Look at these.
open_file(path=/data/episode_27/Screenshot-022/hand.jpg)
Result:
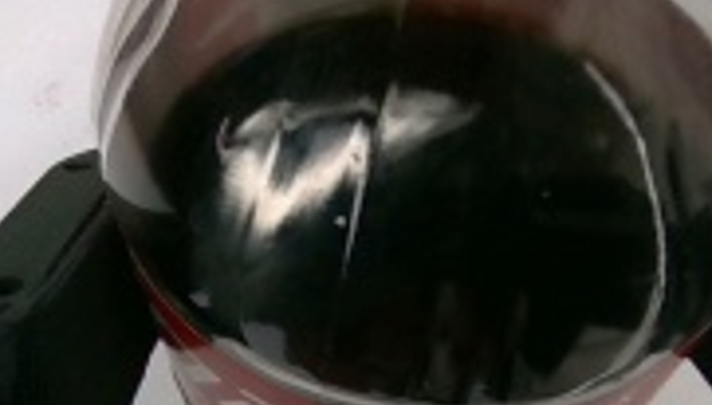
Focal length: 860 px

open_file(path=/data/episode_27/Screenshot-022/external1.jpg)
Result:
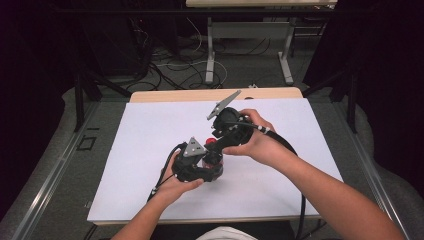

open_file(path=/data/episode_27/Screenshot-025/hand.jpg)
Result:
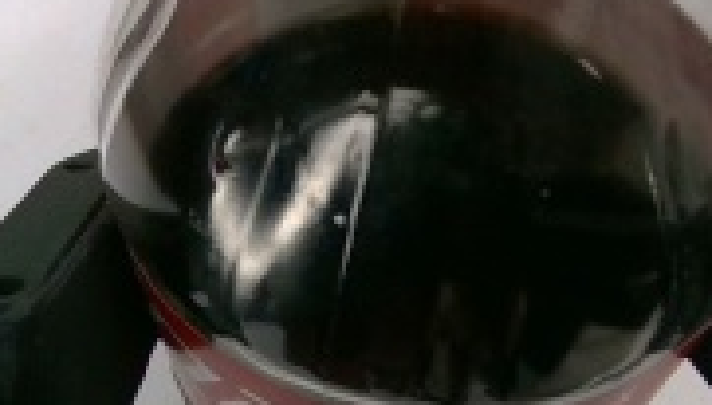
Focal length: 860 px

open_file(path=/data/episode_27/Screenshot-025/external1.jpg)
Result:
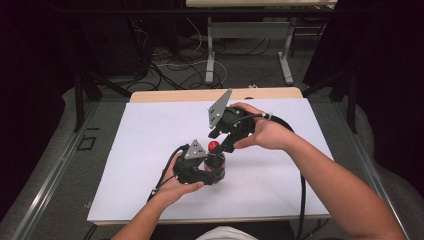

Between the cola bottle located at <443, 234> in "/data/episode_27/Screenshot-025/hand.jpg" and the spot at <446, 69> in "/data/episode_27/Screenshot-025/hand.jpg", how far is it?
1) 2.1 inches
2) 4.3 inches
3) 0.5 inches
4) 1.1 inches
3)
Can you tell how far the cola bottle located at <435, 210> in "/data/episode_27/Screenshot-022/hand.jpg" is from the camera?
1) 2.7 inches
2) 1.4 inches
1)
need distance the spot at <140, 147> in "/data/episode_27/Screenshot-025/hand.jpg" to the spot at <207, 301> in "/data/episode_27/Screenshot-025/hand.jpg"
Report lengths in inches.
0.6 inches
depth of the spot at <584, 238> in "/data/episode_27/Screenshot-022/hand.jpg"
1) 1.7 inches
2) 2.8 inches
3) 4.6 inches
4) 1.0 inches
2)
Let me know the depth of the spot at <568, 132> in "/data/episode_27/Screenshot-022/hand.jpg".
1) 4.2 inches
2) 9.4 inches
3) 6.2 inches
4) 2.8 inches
4)
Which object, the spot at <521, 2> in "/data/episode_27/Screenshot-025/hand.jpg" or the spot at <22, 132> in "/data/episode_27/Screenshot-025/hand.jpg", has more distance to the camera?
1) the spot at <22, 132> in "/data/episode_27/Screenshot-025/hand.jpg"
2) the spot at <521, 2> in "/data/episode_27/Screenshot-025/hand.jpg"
1)
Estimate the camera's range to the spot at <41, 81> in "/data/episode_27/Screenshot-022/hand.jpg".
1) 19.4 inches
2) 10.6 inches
2)
